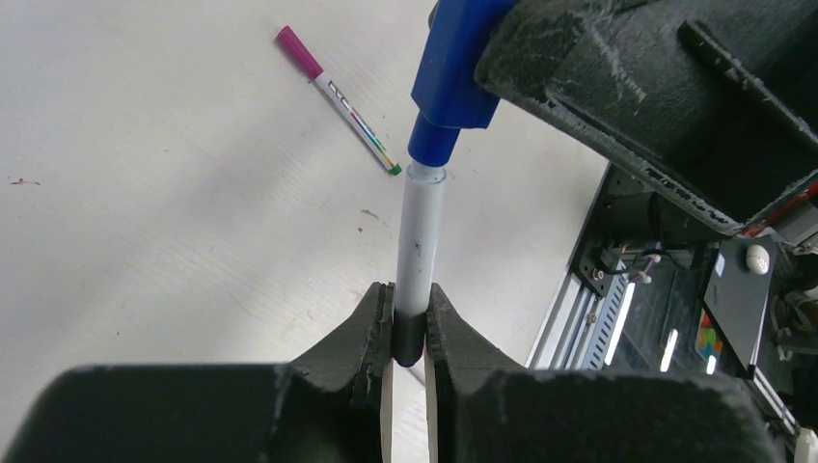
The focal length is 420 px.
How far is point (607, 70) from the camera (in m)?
0.069
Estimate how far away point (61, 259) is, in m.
0.233
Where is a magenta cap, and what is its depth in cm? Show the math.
Location: (287, 39)
Opposite edges: (281, 31), (317, 75)
Span in the image = sqrt((317 - 281)^2 + (75 - 31)^2) = 57 px
Actual span: about 4.0 cm
Depth = focal length * actual span / span in the image = 420 * 4.0 / 57 = 29.5 cm
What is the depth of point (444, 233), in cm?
38.8
